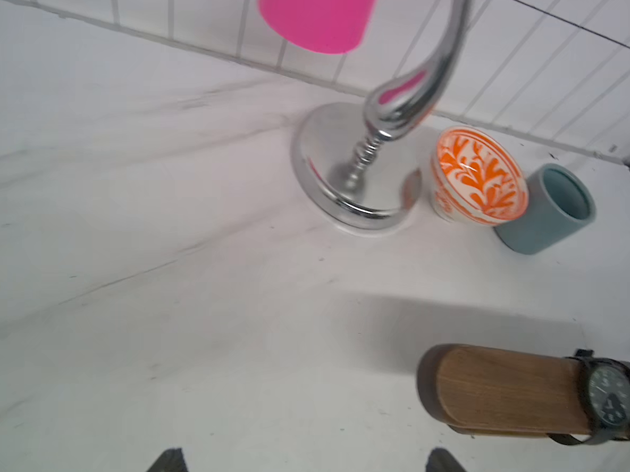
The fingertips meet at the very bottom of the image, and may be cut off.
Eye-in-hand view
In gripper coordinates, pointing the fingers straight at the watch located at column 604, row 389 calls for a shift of 21.8 centimetres to the right and 10.3 centimetres down.
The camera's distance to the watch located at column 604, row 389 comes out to 25.5 centimetres.
